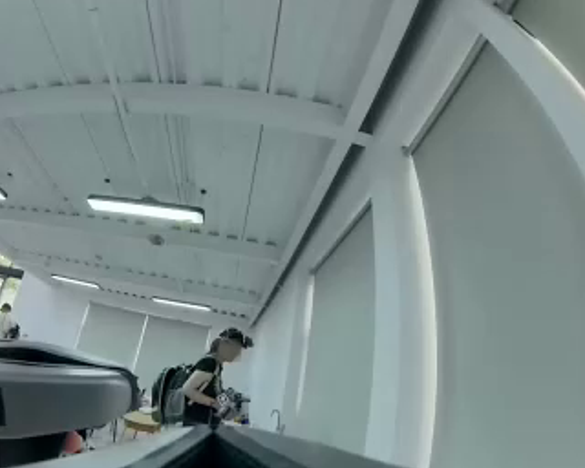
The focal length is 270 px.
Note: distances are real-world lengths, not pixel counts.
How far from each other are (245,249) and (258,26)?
217.1 cm

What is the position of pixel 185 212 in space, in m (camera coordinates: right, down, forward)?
(-0.856, -0.189, 2.149)

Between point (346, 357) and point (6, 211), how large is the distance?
417.4cm

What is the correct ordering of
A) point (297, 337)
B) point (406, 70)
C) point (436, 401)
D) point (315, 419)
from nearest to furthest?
point (436, 401) → point (406, 70) → point (315, 419) → point (297, 337)

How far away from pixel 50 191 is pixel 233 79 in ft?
7.746

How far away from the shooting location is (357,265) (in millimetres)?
1963

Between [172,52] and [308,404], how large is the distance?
2.683 metres

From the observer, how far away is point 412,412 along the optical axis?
92.1cm

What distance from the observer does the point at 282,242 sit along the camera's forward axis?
3091 millimetres

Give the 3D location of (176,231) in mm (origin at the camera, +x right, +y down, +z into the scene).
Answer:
(-1270, -56, 2895)

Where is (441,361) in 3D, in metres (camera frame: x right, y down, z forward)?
(0.601, 0.464, 0.993)

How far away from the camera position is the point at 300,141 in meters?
1.914

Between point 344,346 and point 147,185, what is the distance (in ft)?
6.888

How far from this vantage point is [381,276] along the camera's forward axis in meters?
1.329

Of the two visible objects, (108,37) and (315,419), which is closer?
(108,37)

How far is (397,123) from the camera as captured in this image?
143.6 cm

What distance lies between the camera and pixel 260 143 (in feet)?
6.338

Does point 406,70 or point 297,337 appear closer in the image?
point 406,70

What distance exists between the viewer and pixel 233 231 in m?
2.957

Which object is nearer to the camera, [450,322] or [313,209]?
[450,322]

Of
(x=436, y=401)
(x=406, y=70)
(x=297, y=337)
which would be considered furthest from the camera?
(x=297, y=337)

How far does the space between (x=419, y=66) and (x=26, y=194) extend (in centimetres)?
370.5

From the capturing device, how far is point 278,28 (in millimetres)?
1275
